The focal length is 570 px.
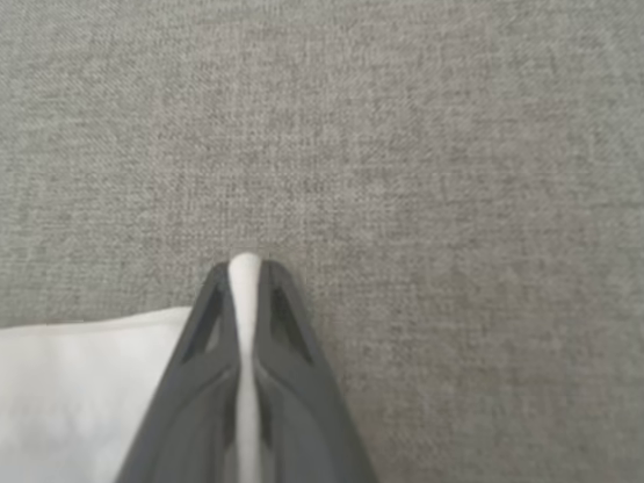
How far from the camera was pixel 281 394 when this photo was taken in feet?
0.239

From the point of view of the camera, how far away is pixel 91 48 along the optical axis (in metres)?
0.115

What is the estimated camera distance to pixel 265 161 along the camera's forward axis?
10.0cm

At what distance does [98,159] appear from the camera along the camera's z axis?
10.4cm

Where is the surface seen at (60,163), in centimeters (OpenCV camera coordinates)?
(-5.0, -1.5, 10.4)

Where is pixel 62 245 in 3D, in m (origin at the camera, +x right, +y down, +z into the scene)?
(-0.046, 0.001, 0.097)

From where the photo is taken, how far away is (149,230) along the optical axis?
3.81 inches

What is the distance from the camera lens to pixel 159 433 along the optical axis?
6.6 cm

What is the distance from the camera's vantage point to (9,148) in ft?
0.350

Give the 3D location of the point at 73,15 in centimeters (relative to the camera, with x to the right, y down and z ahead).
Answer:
(-5.3, -4.9, 11.9)

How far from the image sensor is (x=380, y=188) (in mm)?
96

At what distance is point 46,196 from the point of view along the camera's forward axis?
0.332 feet

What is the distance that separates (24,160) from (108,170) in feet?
0.059
